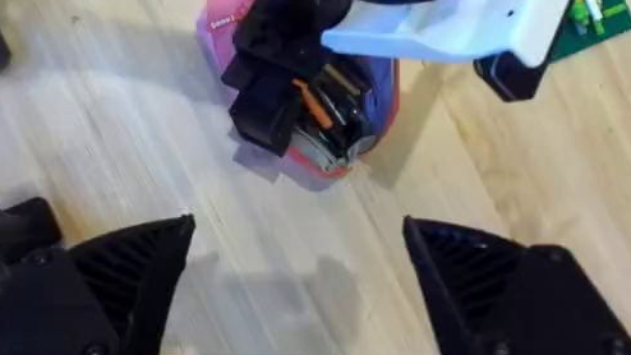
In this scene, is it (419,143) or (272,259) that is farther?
(419,143)

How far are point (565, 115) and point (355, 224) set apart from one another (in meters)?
0.282

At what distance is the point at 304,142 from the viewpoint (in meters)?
0.459

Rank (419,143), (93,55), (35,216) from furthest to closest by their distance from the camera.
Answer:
1. (419,143)
2. (93,55)
3. (35,216)

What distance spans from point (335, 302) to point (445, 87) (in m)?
0.262

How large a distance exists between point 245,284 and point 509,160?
319 mm

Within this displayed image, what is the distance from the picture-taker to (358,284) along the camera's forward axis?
0.483 m

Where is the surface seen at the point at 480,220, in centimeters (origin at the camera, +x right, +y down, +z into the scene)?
(18.0, 4.7, 51.9)

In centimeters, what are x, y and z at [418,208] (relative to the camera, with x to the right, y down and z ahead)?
(10.9, 3.4, 50.4)

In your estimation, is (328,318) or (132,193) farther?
(328,318)

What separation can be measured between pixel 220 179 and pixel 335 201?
0.120m

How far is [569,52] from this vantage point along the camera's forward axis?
1.838 feet

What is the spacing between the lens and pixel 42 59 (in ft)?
1.427

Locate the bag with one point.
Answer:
(225,19)

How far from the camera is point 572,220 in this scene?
1.783 ft

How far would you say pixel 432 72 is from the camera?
1.716ft

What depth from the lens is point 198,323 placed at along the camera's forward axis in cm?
44.5

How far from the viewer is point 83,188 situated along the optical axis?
433mm
